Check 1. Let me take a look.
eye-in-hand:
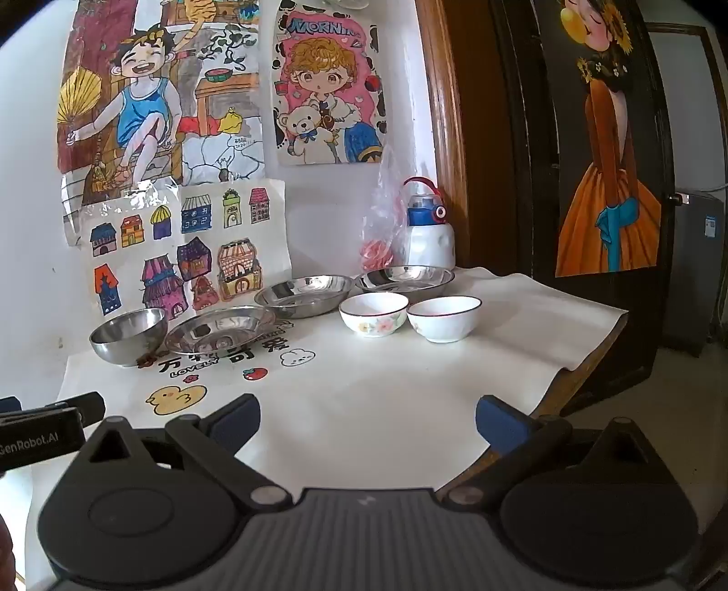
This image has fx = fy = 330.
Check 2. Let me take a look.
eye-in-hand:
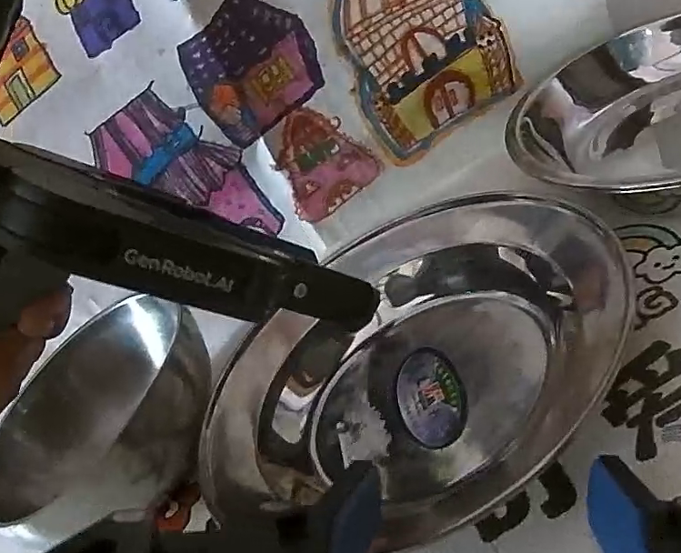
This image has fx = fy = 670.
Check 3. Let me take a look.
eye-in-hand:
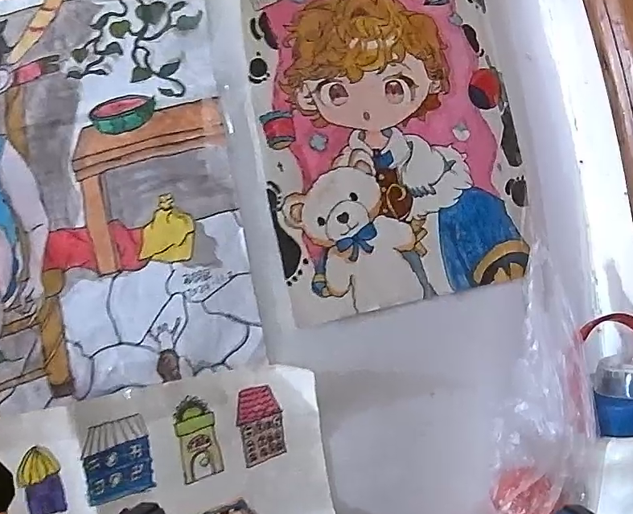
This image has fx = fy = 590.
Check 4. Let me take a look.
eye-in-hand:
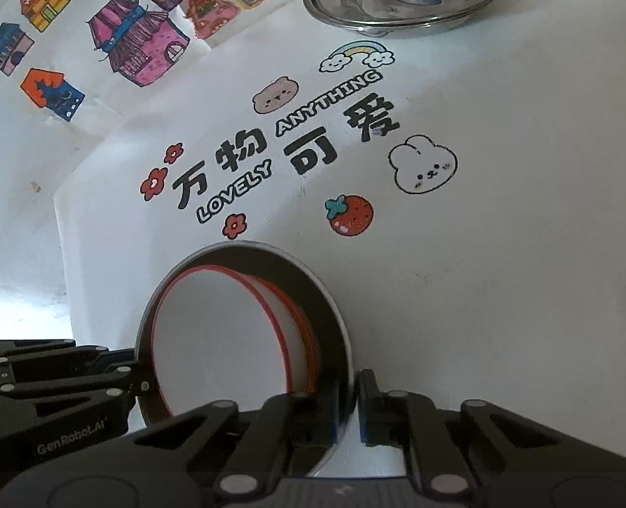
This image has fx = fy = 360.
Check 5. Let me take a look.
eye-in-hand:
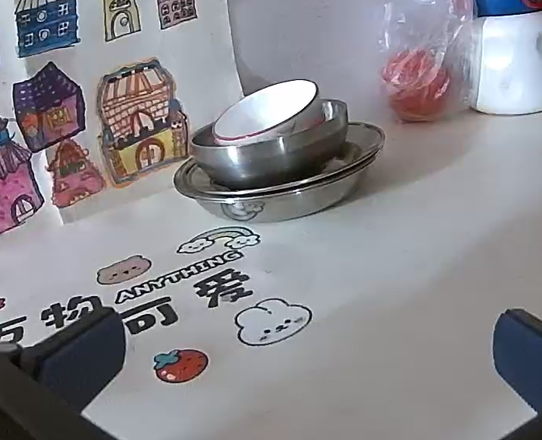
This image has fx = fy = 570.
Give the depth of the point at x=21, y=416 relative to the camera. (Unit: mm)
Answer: 69 millimeters.
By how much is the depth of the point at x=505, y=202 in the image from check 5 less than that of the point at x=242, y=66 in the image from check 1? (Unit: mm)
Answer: 85 millimeters.
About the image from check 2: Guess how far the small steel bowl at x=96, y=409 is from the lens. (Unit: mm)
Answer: 290 millimeters.
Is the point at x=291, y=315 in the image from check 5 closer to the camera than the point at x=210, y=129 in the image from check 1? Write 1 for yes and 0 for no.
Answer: 1
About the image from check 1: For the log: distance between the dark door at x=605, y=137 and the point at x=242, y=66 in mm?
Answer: 999 millimeters.
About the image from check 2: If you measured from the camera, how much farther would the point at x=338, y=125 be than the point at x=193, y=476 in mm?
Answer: 77 millimeters.
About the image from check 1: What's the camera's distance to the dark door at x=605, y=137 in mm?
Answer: 733 millimeters.
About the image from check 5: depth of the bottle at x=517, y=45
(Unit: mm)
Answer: 488 millimeters.
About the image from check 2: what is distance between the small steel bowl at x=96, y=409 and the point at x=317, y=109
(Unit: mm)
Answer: 177 millimeters.
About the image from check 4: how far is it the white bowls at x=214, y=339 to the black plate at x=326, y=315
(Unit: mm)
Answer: 48 millimeters.
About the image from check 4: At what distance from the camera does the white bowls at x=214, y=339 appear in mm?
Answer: 142 millimeters.
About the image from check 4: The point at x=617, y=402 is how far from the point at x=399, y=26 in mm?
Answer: 272 millimeters.
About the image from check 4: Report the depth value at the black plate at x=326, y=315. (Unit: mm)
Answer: 134 millimeters.
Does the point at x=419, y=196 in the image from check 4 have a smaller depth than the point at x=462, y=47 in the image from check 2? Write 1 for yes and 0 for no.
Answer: 1
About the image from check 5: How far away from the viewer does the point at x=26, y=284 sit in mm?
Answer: 395 millimeters.
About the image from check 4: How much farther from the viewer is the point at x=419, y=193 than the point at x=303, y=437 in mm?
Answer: 112 millimeters.
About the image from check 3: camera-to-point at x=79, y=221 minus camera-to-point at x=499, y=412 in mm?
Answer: -78 millimeters.
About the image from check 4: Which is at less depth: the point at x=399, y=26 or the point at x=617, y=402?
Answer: The point at x=617, y=402.
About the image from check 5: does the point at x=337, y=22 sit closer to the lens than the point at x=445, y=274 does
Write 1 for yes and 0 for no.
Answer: 0
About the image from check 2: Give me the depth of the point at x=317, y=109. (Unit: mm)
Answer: 329 millimeters.
